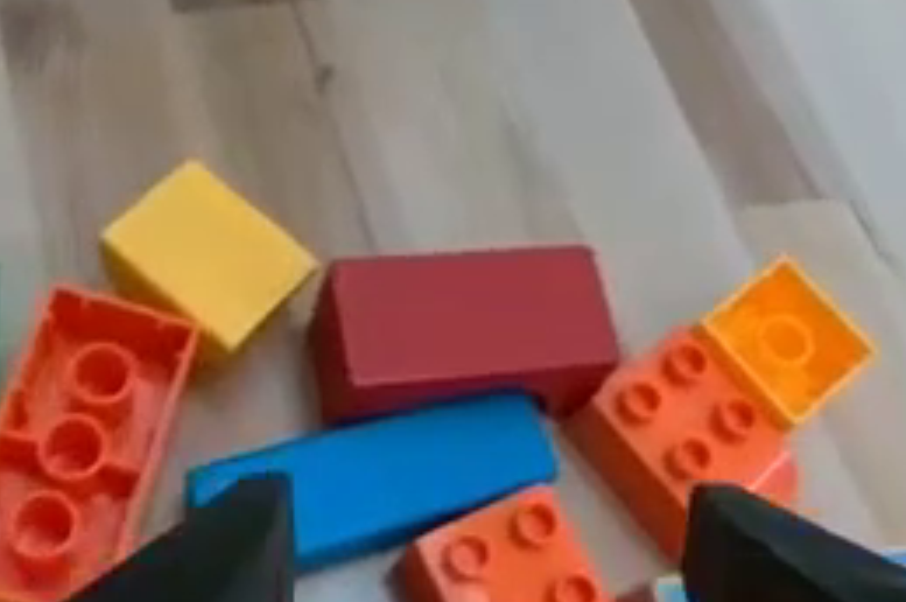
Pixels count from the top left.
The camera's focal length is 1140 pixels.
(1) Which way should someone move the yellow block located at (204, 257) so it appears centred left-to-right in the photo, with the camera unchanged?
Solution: right
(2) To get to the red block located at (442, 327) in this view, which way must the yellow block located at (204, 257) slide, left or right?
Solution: right
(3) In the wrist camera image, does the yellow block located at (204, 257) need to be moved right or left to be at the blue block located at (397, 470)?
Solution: right
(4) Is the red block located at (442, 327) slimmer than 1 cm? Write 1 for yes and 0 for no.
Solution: 0
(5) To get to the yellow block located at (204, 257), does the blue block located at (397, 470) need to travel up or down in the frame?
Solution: up
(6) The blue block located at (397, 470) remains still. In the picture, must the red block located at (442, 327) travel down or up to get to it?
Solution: down
